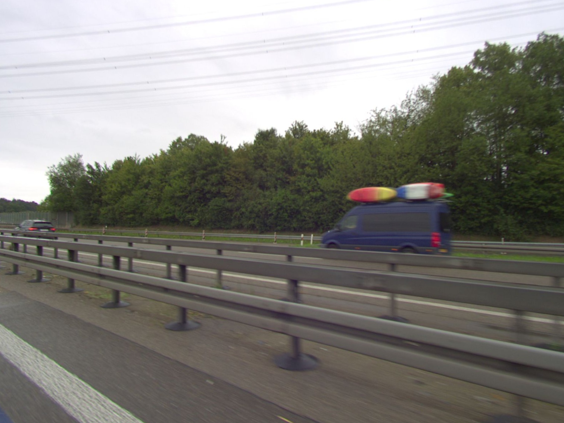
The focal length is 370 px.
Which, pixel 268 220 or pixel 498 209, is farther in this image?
pixel 268 220

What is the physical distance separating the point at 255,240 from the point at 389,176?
647 inches

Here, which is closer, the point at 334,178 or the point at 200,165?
the point at 334,178

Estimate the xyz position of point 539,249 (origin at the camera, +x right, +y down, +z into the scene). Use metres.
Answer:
(12.46, 1.77, 18.25)

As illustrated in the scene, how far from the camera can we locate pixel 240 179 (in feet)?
169

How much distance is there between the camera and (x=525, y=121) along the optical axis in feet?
101

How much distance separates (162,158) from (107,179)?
1130 cm

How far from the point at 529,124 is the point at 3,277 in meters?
35.8

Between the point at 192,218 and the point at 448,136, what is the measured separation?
3263 cm

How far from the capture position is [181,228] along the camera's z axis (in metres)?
52.6

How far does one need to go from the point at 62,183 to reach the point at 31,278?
235ft

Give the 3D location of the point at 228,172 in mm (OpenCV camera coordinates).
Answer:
(-7164, -5052, 49660)

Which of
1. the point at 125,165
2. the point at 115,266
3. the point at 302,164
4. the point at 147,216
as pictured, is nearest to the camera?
the point at 115,266

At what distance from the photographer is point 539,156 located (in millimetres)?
30356

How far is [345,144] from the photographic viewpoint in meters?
48.1

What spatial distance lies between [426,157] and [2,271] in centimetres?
3136

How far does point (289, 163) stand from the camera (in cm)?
4618

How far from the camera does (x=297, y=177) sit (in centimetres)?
4262

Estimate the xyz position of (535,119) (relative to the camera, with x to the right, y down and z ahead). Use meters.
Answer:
(20.53, -7.23, 30.64)

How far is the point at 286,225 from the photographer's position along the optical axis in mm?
42664

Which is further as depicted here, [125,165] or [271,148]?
[125,165]

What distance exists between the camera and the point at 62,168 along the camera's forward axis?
72829 mm

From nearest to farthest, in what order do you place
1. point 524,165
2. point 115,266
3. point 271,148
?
point 115,266, point 524,165, point 271,148
